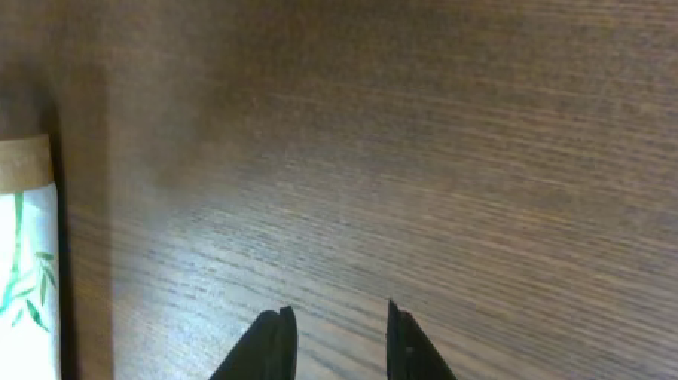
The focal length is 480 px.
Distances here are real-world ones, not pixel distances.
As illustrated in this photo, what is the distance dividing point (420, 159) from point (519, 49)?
0.04m

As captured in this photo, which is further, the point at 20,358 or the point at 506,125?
the point at 20,358

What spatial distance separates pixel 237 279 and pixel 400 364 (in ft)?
0.46

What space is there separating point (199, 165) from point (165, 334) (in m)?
0.09

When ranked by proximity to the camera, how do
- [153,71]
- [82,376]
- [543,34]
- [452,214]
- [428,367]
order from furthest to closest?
1. [82,376]
2. [153,71]
3. [452,214]
4. [543,34]
5. [428,367]

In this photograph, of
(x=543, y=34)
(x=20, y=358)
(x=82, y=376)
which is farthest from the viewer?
(x=82, y=376)

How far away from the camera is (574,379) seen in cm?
14.3

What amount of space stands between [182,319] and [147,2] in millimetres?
145

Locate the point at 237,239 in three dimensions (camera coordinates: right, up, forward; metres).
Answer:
(-0.042, -0.020, 0.200)

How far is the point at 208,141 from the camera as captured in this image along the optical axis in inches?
7.89

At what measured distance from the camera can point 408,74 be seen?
154 millimetres

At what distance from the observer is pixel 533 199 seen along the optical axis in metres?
0.14

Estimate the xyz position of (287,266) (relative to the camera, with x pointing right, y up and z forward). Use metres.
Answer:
(-0.020, -0.029, 0.189)

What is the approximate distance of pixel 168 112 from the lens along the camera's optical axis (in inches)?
8.25

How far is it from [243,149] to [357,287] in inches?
2.76

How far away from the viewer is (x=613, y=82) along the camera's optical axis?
12.7cm

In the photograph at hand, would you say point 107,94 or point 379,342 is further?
point 107,94

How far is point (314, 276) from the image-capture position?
183 millimetres

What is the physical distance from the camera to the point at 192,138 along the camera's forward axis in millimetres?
205

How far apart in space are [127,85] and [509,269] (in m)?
0.18

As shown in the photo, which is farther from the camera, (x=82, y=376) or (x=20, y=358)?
(x=82, y=376)

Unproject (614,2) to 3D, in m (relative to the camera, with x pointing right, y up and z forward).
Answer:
(0.072, 0.049, 0.124)

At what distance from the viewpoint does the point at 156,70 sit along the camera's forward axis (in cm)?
21.0
